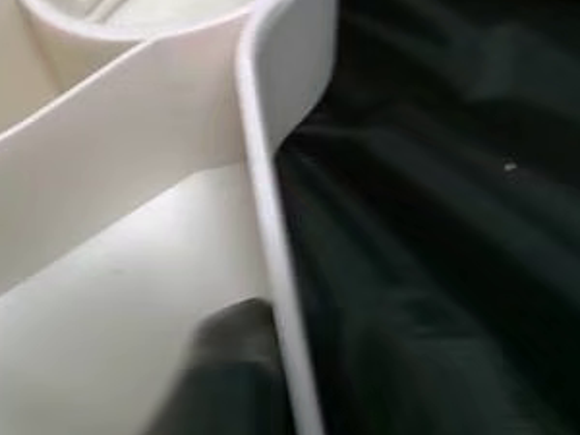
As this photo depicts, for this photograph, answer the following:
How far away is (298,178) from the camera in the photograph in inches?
4.74

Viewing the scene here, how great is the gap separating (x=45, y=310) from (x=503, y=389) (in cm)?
8.8

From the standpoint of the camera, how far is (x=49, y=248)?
13.4 centimetres

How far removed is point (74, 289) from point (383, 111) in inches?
2.42

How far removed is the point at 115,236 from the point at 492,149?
66 millimetres

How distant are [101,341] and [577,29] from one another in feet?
0.33

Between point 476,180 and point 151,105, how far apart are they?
0.171 ft

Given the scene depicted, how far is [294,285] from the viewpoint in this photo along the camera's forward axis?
0.09 metres

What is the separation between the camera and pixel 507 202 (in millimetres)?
123

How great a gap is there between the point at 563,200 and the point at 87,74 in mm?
75

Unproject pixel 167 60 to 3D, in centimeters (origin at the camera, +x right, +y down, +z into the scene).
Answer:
(-1.7, -2.2, 11.0)

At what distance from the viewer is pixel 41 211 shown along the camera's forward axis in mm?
127

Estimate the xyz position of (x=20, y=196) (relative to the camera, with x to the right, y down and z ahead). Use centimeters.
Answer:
(-4.2, -0.3, 12.1)

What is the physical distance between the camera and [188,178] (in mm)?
132

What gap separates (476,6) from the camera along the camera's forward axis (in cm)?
14.7

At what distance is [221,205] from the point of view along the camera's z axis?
0.411ft

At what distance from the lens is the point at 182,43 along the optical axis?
109 millimetres

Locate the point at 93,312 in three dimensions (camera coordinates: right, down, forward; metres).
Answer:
(-0.033, 0.016, 0.130)
